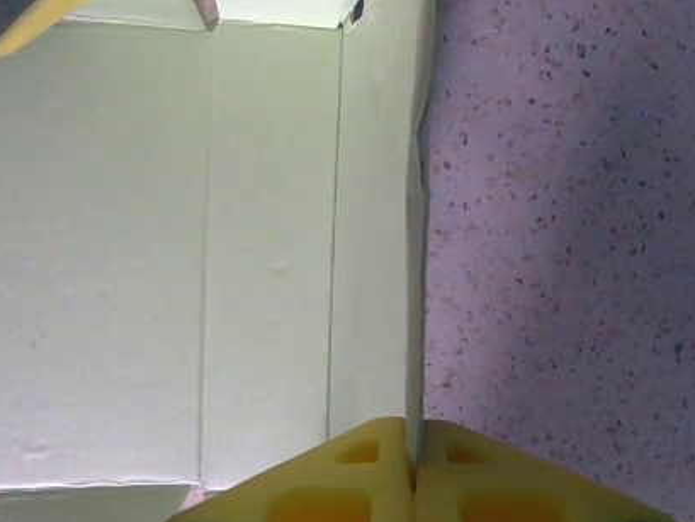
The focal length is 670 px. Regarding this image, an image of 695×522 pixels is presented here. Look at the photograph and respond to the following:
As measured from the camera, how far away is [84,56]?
0.622 feet

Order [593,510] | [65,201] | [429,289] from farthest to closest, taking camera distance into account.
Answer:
[429,289] → [65,201] → [593,510]

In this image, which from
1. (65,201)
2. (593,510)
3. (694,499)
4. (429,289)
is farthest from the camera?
(694,499)

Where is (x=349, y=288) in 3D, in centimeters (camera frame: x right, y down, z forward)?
(0.1, 0.7, 18.9)

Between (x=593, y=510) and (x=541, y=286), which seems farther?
(x=541, y=286)

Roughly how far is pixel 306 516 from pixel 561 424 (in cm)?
17.8

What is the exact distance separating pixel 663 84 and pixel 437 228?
97mm

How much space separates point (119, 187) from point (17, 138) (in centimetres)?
3.0

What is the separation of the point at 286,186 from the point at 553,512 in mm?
145

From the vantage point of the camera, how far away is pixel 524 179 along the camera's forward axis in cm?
21.9

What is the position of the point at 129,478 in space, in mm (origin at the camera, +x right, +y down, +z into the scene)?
(-64, 64, 209)

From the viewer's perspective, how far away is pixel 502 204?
219 millimetres

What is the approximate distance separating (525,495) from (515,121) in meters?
0.17

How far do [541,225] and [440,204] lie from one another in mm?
36

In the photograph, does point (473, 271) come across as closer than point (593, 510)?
No

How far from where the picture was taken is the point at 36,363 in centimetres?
20.2

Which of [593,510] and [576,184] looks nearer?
[593,510]

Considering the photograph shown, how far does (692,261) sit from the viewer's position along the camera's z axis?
0.23m

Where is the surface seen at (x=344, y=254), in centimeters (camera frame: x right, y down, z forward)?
(-0.1, -0.2, 19.2)

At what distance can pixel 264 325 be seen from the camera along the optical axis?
0.20m

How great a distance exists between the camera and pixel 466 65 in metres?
0.21

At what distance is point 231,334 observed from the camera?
0.20m

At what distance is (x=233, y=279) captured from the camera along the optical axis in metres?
0.20
